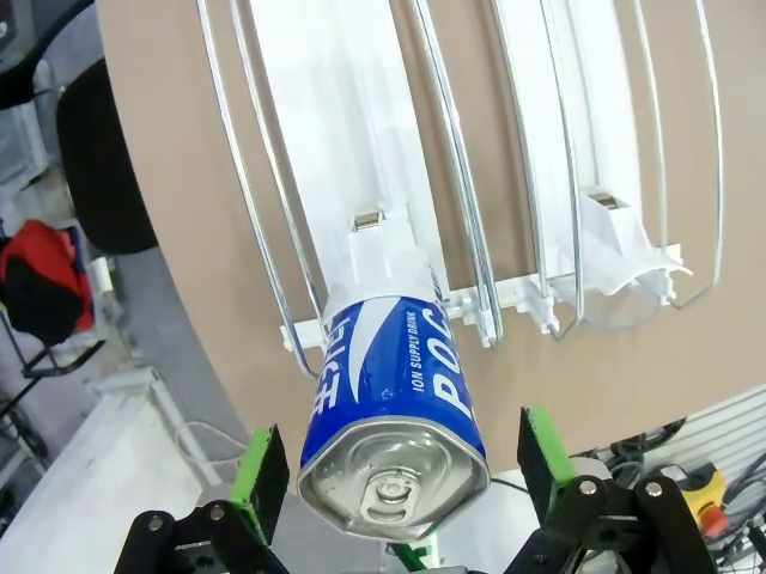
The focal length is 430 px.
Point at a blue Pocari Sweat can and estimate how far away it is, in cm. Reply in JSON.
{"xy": [395, 457], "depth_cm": 10.9}
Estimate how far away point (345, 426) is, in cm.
10.6
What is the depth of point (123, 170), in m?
0.663
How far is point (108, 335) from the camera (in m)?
1.292
